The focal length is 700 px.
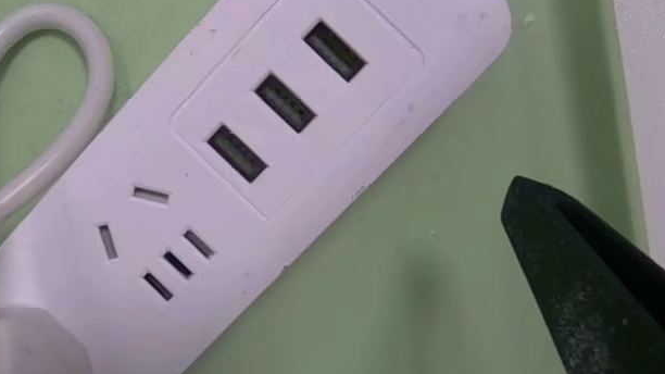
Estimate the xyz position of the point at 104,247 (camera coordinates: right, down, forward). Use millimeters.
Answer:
(-49, 13, 144)

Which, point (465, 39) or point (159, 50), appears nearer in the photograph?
point (465, 39)

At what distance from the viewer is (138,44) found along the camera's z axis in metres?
0.173

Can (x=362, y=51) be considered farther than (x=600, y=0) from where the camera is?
No

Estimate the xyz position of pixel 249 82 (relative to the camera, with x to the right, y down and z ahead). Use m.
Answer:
(-0.017, -0.021, 0.143)

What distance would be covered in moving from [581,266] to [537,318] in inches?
3.05

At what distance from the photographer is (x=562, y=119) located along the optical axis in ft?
0.581

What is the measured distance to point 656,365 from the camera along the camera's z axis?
0.090m

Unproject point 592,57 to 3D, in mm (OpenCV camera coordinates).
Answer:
(58, -29, 175)

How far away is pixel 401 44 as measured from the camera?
5.65 inches

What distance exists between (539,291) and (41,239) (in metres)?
0.098

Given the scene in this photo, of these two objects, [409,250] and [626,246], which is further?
[409,250]

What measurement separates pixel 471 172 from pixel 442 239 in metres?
0.017

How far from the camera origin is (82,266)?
144mm

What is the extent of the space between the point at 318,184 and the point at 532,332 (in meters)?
0.071

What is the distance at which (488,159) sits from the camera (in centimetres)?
17.7

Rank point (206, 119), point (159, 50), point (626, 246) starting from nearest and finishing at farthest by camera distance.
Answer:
point (626, 246) < point (206, 119) < point (159, 50)

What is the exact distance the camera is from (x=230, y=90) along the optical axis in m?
0.142

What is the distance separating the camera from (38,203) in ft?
0.470

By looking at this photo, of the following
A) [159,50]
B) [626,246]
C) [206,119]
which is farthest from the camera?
[159,50]

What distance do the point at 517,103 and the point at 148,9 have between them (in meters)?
0.092

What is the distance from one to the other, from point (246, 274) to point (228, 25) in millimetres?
51

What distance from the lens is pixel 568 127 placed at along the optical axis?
17.7 cm
